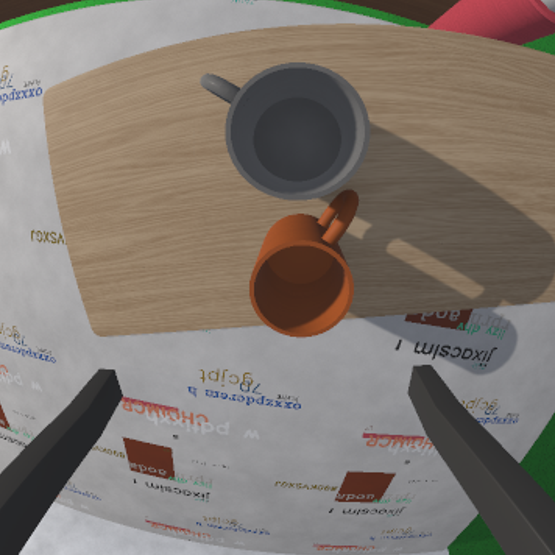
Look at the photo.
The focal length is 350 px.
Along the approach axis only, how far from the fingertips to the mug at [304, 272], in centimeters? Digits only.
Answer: 20.4
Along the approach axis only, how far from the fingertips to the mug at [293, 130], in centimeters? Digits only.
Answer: 20.4
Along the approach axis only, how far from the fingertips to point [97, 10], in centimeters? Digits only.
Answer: 21.3
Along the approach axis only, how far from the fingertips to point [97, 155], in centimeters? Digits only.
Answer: 21.3
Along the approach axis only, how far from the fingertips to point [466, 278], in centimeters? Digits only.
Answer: 20.4
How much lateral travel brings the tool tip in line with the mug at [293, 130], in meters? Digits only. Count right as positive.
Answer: 0.015
